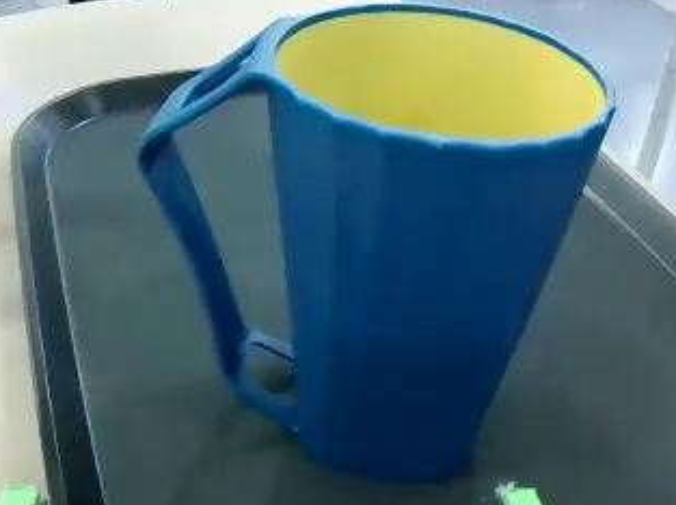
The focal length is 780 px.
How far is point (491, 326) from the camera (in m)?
0.18
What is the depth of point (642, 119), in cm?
231.4
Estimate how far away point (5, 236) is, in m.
0.32
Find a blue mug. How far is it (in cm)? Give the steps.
Location: (424, 102)
Opposite edges: (145, 132), (539, 292)
Span in pixels = sqrt((539 - 145)^2 + (292 - 132)^2) = 425 px
Physical span: about 10.1 cm
Depth = focal length * physical span / span in pixels = 780 * 10.1 / 425 = 18.5 cm
